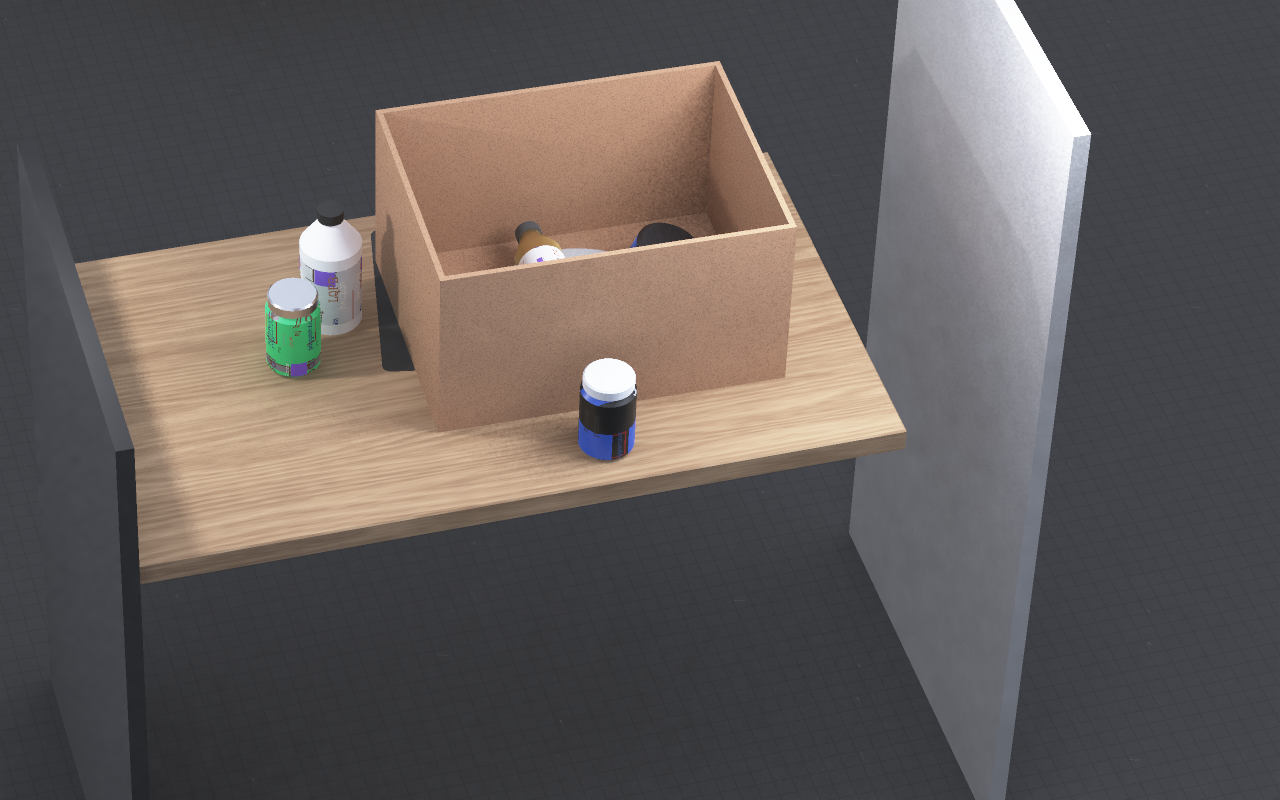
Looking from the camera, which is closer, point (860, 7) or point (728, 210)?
point (728, 210)

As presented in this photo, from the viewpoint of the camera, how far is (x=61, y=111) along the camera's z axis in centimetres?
674.4

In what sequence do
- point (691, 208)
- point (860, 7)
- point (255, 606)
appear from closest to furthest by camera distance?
point (691, 208)
point (255, 606)
point (860, 7)

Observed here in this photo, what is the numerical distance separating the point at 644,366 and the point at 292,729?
0.834 metres

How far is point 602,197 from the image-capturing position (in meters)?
5.523

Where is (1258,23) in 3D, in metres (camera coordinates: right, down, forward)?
(0.902, -0.549, 7.001)

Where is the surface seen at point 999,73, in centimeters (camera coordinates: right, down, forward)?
(39.6, -35.9, 528.6)

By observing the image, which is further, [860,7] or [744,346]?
[860,7]

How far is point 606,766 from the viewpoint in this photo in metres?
5.846

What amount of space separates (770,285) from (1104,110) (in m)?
1.666

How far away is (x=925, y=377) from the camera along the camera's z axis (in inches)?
225.88

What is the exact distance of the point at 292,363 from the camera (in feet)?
17.477

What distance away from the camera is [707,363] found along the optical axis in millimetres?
5332

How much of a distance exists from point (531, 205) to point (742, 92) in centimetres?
137.7

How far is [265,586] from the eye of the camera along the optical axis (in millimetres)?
6055

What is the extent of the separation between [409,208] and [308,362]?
221mm

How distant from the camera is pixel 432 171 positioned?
5427mm
